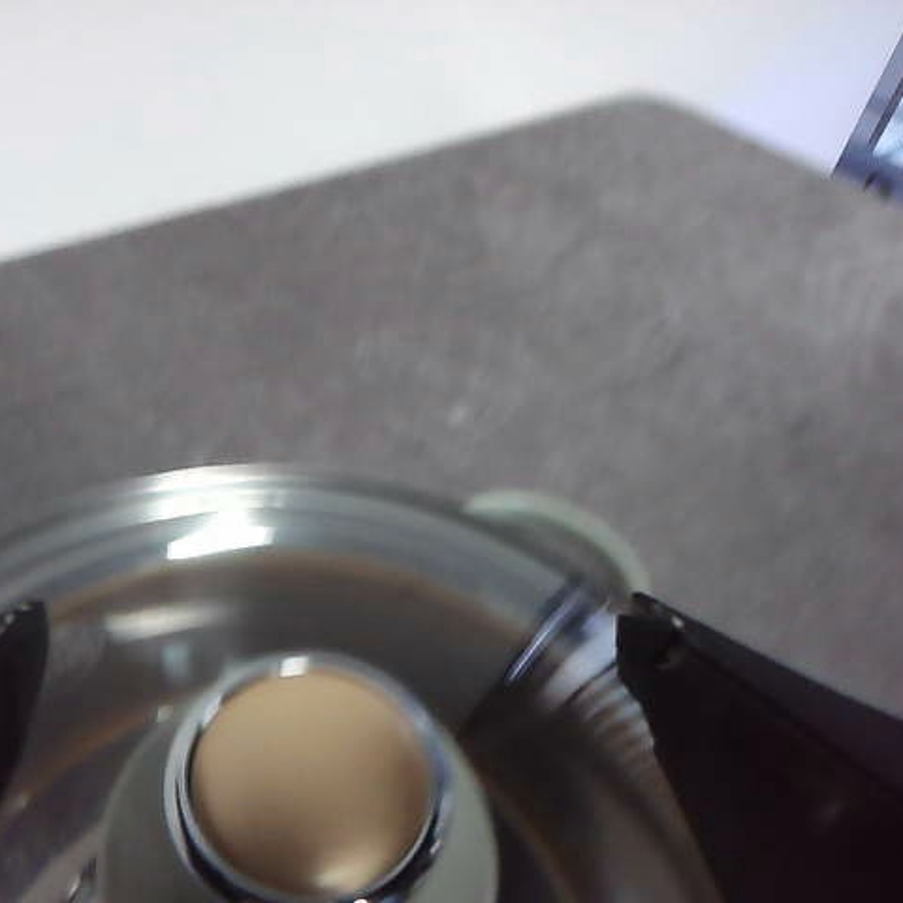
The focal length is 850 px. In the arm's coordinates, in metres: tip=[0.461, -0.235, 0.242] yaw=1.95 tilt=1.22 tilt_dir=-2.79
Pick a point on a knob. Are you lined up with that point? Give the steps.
Knob: pixel (307, 783)
Going straight down, the gripper lands at: (325, 733)
Offset right in the picture ≈ -0.004 m
Offset up in the picture ≈ -0.009 m
Picture right, in the arm's axes = (cos(yaw), sin(yaw)) = (cos(1.95), sin(1.95)) = (-0.370, 0.929)
Picture up, in the arm's axes = (-sin(yaw), cos(yaw)) = (-0.929, -0.370)
Move = offset right × picture right + offset up × picture up = -0.004 × (-0.370, 0.929) + (-0.009) × (-0.929, -0.370) = (0.010, 0.000) m
Target = tip + move = (0.461, -0.235) + (0.010, 0.000) = (0.471, -0.235) m
Distance to move = √(0.010² + 0.000²) = 0.010 m
Lined up (within 0.02 m)? 0.010 < 0.02, so yes
